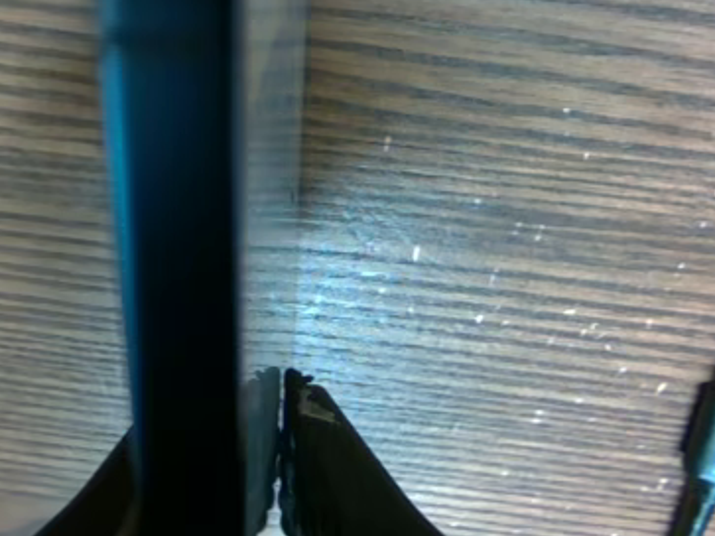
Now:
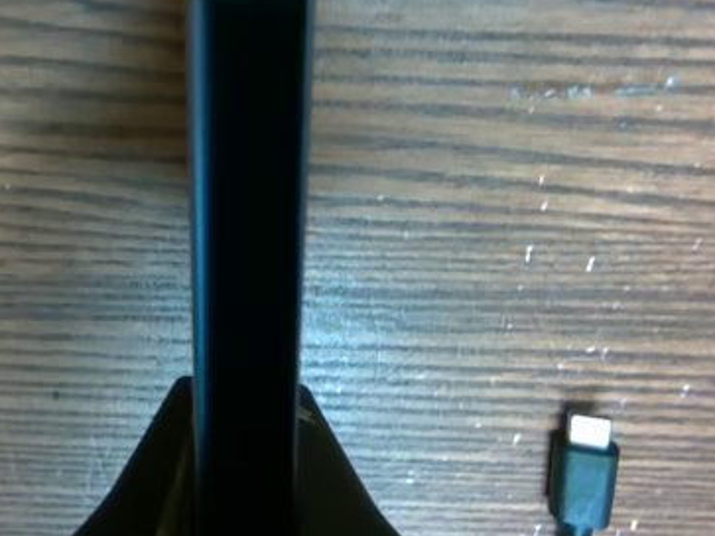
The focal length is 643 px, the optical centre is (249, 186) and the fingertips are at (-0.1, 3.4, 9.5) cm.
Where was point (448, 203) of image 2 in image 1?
[642, 122]
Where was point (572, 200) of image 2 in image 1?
out of view
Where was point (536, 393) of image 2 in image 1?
[694, 341]
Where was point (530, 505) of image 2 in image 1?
[661, 458]
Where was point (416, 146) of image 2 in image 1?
[619, 53]
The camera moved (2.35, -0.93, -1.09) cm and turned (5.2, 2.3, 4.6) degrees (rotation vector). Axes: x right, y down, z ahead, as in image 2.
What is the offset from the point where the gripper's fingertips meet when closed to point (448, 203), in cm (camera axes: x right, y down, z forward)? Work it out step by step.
In image 1: (642, 122)
Lens distortion: small
Corrected for the turn = (642, 122) rotated by (-5.2, -2.3, -4.6) degrees = (601, 152)
Shift in x = 601 - 448 = 153 px
Pixels from centre = 601 - 249 = 352 px
Depth = (focal length * move right - pixels from centre * move ahead) / shift = (643 * 2.35 - 352 * (-1.09)) / 153 = (1511.05 - (-383.68)) / 153 = 1894.73 / 153 = 12.4 cm
Right of the camera = (x - centre x) * depth / focal length = (448 - 249) * 12.4 / 643 = 3.8 cm
Down from the camera = (y - centre y) * depth / focal length = (203 - 186) * 12.4 / 643 = 0.3 cm
Offset = (right, down, depth) - fingertips = (3.8, 0.3, 12.4) - (-0.1, 3.4, 9.5) = (3.9, -3.1, 2.9) cm
Between the fingers? no
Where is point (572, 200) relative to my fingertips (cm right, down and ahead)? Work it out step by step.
In image 1: out of view, so can't triangulate
Depth ≈ 12.1 cm
Right of the camera = (x - centre x) * depth / focal length = (572 - 249) * 12.1 / 643 = 6.1 cm
Down from the camera = (y - centre y) * depth / focal length = (200 - 186) * 12.1 / 643 = 0.3 cm
Offset = (right, down, depth) - fingertips = (6.1, 0.3, 12.1) - (-0.1, 3.4, 9.5) = (6.2, -3.1, 2.6) cm
Between the fingers? no
